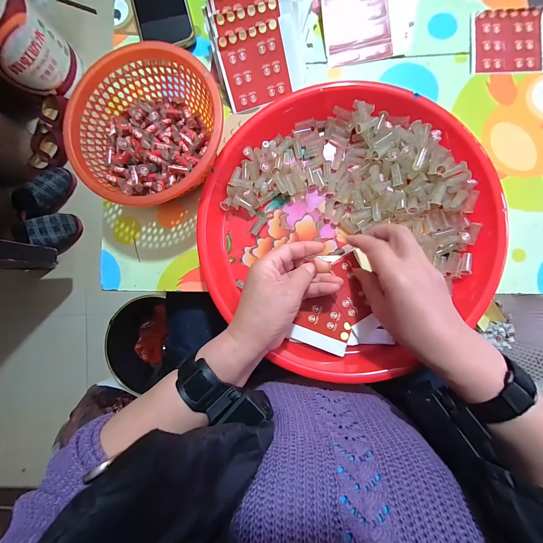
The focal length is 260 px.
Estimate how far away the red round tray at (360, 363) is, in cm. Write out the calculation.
Opposite edges: (197, 232), (507, 232)
Physical span: about 36.4 cm
Span in pixels = 507 - 197 = 310 px
Depth = focal length * physical span / span in pixels = 260 * 36.4 / 310 = 30.5 cm
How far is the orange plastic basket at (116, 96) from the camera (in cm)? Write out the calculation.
Opposite edges: (142, 42), (142, 207)
Physical span: about 19.7 cm
Span in pixels = 207 - 42 = 165 px
Depth = focal length * physical span / span in pixels = 260 * 19.7 / 165 = 31.0 cm
